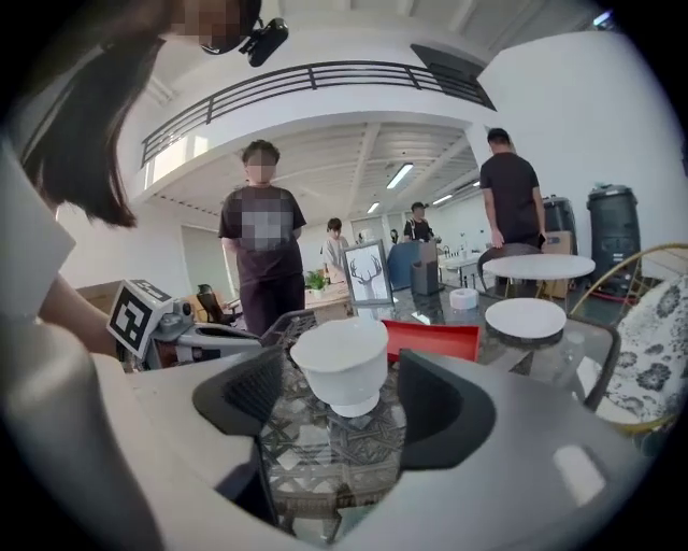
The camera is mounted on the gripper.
Where in the image can you see the tape measure?
=> I can't tell, because I don't see any tape measure.
Can the camera see the empty red tray right now? Yes or no?
=> yes
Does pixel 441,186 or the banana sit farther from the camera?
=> I can't spot any banana.
